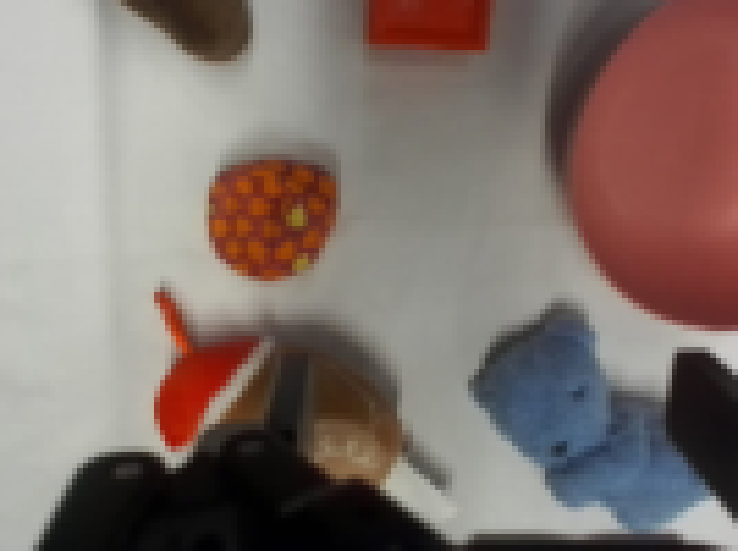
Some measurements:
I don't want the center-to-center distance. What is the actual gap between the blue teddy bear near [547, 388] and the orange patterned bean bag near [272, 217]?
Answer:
roughly 11.9 centimeters
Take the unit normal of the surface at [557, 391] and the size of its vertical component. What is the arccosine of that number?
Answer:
roughly 17°
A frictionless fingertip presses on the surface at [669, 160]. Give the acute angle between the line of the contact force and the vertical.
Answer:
roughly 0°
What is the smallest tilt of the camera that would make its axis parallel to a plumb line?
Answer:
roughly 17°
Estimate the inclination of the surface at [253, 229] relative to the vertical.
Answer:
roughly 69°
